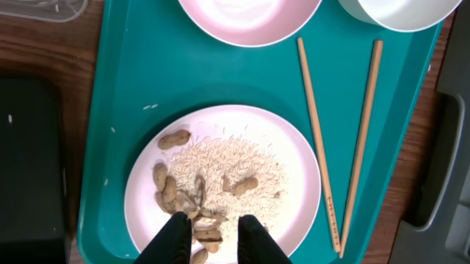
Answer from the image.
so is the white plate seen at (226, 120) left of the tool tip or what
Answer in JSON. Answer: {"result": false}
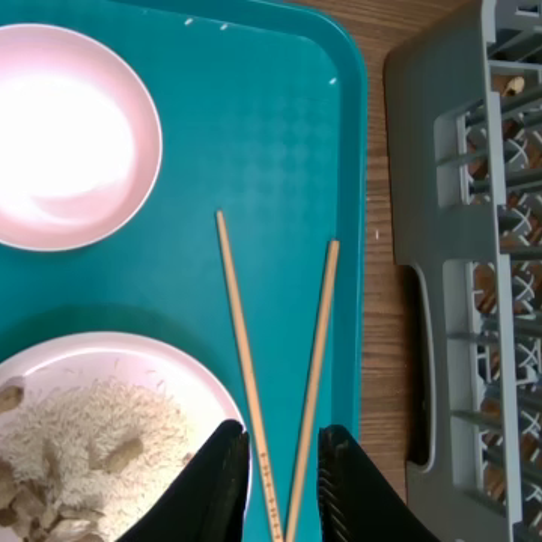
so is the white plate seen at (77, 360) left of the tool tip or what
Answer in JSON. Answer: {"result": true}
